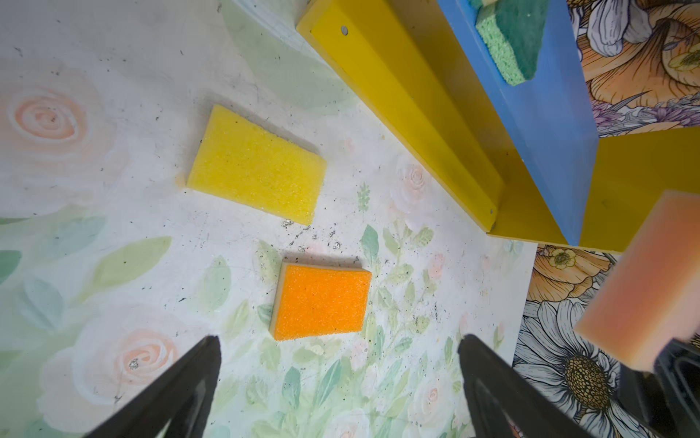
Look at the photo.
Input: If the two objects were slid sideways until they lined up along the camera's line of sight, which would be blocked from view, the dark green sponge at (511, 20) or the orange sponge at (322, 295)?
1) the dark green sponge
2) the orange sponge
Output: 2) the orange sponge
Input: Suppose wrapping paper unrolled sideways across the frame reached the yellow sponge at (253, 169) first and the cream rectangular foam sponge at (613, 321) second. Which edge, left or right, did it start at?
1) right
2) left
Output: 2) left
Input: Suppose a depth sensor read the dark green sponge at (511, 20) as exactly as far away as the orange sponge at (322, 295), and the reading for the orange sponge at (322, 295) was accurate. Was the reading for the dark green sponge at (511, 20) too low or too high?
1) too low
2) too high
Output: 2) too high
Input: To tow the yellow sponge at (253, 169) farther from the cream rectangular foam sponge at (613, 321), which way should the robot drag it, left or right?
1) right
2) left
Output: 2) left
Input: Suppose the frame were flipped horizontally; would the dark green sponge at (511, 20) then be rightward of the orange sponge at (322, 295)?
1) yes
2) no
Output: 2) no
